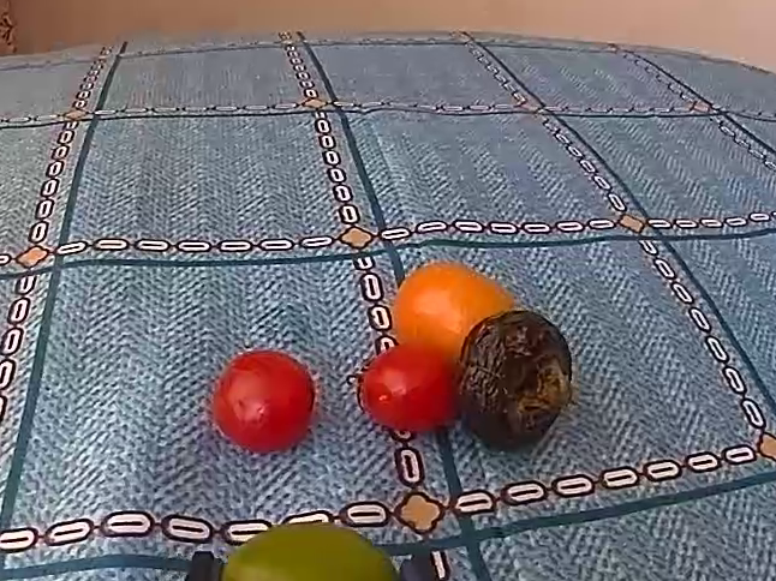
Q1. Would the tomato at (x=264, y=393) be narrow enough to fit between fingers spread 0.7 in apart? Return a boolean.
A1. false

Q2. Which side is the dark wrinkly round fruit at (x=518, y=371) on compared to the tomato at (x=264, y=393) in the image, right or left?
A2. right

